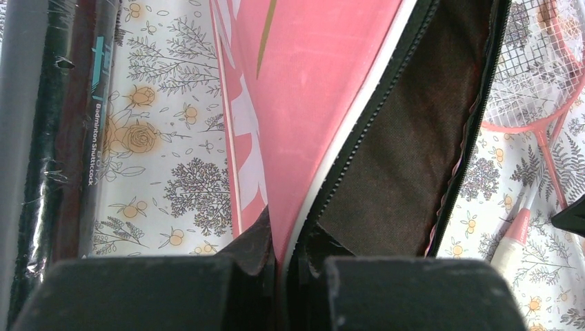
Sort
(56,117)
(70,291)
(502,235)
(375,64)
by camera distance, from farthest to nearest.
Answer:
(502,235) > (56,117) > (375,64) > (70,291)

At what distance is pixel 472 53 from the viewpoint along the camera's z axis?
291mm

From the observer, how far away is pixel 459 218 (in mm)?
346

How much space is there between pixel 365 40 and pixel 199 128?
234 mm

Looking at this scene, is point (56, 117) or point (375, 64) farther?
point (56, 117)

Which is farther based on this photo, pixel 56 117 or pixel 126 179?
pixel 126 179

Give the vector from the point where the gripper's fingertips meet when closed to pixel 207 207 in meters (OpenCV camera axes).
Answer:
(-0.080, 0.018, 0.133)

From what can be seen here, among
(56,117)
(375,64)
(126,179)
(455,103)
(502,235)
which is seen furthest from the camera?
(502,235)

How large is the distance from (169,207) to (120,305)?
10.32 inches

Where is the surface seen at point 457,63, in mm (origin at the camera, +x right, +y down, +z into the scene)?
(161, -104, 290)

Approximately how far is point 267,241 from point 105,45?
0.23 metres

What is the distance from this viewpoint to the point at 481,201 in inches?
13.94

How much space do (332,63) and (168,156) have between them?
0.23 m

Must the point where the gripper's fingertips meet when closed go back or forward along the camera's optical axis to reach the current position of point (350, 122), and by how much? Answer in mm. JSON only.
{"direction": "back", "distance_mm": 72}

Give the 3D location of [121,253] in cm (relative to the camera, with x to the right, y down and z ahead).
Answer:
(-15.5, 7.6, 26.4)

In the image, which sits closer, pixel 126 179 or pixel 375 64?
pixel 375 64

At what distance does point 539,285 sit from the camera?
0.37 m

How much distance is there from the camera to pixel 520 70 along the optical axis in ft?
1.24

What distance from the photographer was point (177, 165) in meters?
0.28

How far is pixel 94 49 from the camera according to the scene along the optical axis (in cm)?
22.4

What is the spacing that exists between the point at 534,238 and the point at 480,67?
23.6 cm

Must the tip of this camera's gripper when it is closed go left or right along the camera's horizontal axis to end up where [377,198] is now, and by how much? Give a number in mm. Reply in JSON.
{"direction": "right", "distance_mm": 80}

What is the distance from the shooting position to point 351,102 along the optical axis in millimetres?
77

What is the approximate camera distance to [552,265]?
375 mm

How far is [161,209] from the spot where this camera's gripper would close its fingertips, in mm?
173

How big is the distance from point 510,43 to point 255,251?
17.63 inches

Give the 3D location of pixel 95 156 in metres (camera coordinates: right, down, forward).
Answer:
(-0.155, -0.009, 0.230)
